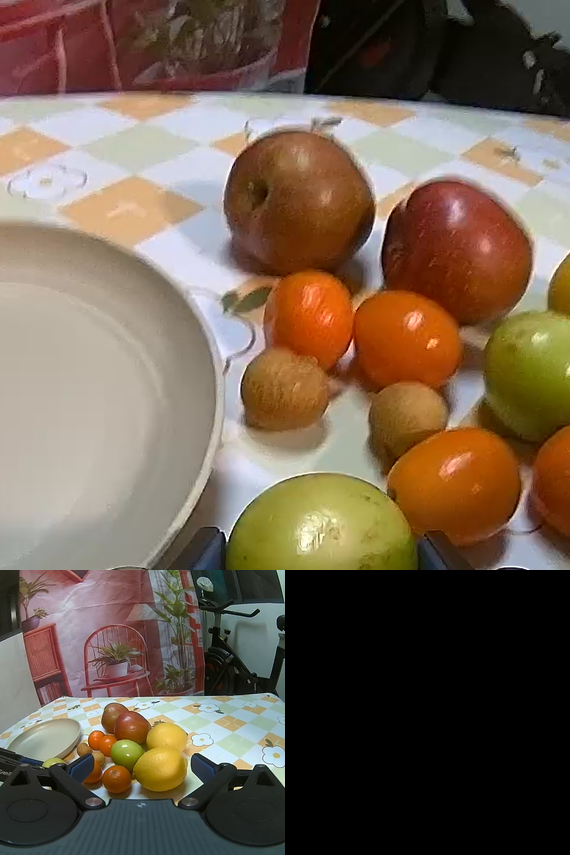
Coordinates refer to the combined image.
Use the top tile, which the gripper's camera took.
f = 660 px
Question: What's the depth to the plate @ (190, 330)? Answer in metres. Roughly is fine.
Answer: Approximately 0.22 metres.

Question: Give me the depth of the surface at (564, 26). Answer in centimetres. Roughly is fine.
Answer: Approximately 131 centimetres.

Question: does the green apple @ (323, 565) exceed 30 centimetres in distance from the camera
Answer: Nope.

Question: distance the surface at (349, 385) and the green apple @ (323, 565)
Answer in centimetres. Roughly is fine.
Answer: Approximately 12 centimetres.

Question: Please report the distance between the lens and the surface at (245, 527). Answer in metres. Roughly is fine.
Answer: Approximately 0.14 metres.

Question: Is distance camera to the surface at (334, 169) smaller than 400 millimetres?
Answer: Yep.

